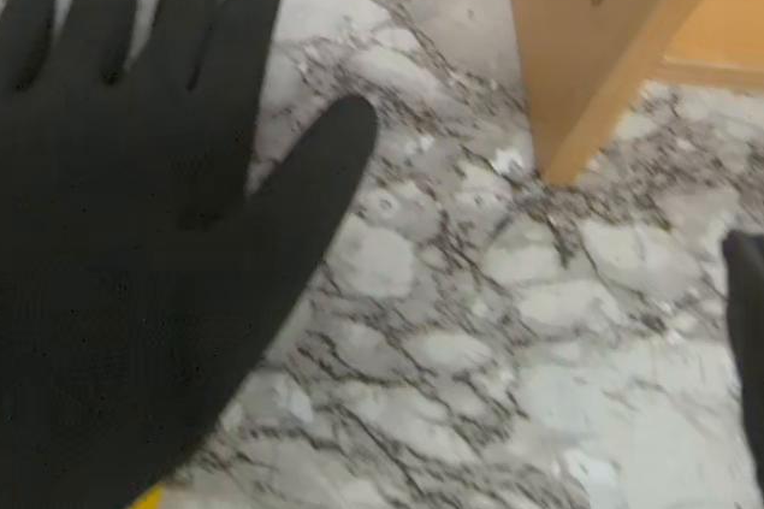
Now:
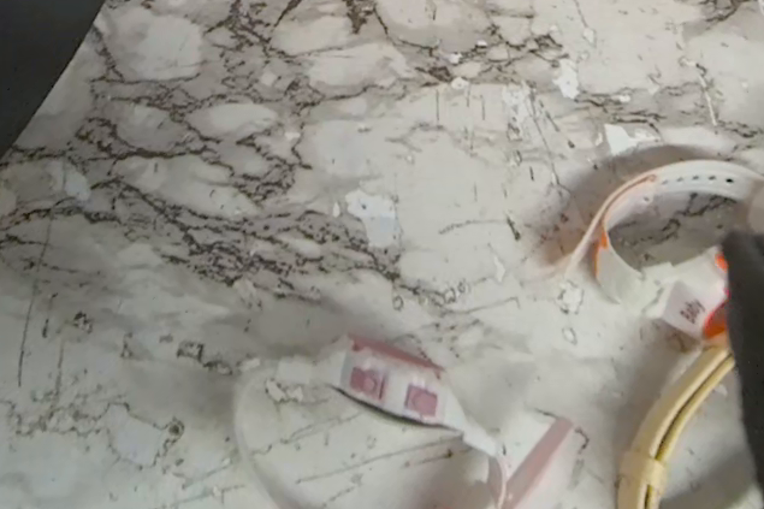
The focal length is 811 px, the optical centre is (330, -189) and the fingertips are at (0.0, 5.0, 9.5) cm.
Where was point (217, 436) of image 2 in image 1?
out of view
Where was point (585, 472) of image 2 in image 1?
out of view
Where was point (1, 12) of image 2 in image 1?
[252, 220]
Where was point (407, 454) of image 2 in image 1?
out of view
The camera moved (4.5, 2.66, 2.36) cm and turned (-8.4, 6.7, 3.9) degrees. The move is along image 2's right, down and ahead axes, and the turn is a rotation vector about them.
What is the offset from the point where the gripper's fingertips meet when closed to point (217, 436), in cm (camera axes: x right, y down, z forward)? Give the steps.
Match in image 1: out of view, so can't triangulate
Estimated depth ≈ 20.2 cm
Right of the camera ≈ -2.8 cm
Down from the camera ≈ 14.6 cm
From the fingertips = (right, down, depth) - fingertips = (-2.8, 14.6, 20.2) - (0.0, 5.0, 9.5) = (-2.8, 9.6, 10.7) cm
Between the fingers? no
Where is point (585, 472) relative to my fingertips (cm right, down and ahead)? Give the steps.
Match in image 1: out of view, so can't triangulate
Estimated depth ≈ 21.0 cm
Right of the camera ≈ 6.6 cm
Down from the camera ≈ 16.0 cm
From the fingertips = (right, down, depth) - fingertips = (6.6, 16.0, 21.0) - (0.0, 5.0, 9.5) = (6.6, 11.0, 11.5) cm
Between the fingers? no
